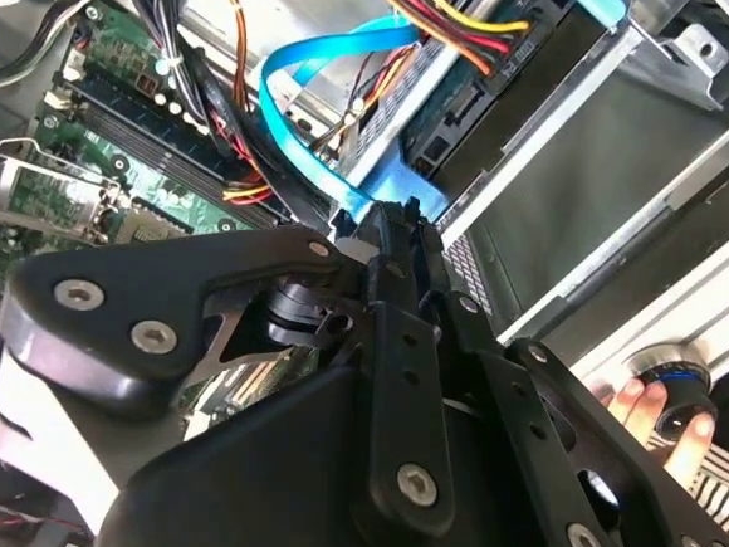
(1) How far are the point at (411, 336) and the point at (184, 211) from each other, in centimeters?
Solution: 27.0 cm
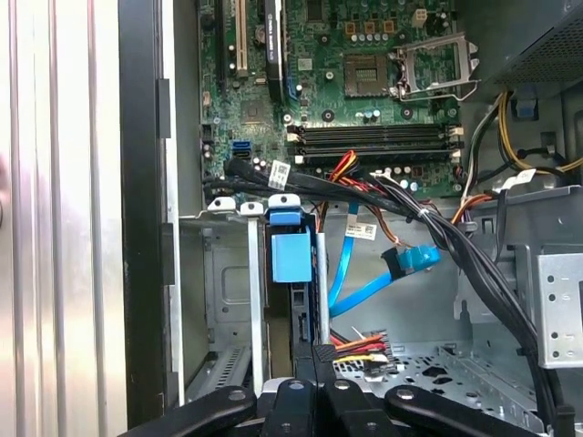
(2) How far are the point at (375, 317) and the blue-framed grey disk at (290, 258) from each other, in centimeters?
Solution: 19.1 cm
